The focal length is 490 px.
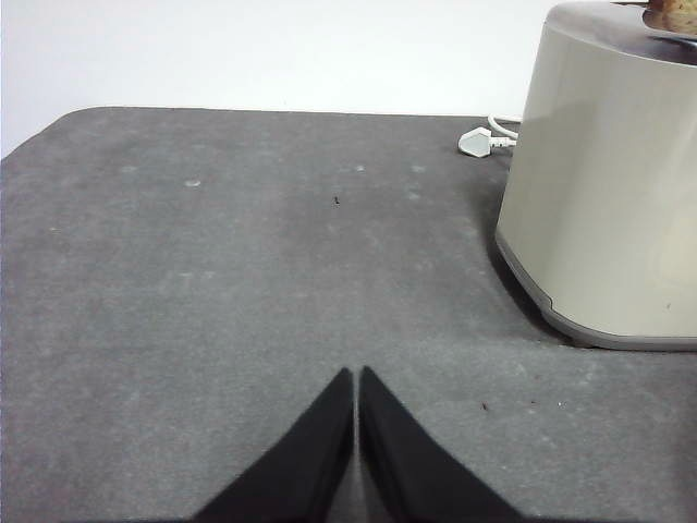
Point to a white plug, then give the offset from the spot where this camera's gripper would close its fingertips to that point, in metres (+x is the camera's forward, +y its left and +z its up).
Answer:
[478,141], offset (0.469, -0.145, 0.174)

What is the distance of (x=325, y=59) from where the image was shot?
68.2 cm

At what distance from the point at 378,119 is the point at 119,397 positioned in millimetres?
537

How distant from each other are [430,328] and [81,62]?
0.620 metres

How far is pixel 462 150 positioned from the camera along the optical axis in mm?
604

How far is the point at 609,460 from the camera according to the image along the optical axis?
248 mm

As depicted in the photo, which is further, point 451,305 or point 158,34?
point 158,34

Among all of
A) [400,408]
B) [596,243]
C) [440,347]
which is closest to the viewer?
[400,408]

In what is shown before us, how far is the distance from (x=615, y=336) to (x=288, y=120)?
1.692ft

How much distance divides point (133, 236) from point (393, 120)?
0.416 m

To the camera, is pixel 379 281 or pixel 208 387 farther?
pixel 379 281

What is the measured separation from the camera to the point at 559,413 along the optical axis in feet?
0.888

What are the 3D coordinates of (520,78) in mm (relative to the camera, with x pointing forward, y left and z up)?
(720, -237, 265)

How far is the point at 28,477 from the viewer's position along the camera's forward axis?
8.91 inches

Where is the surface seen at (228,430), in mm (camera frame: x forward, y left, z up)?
(253, 65, -86)

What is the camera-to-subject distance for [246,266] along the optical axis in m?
0.378

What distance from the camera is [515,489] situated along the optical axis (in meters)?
0.232

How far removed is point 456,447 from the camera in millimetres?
250
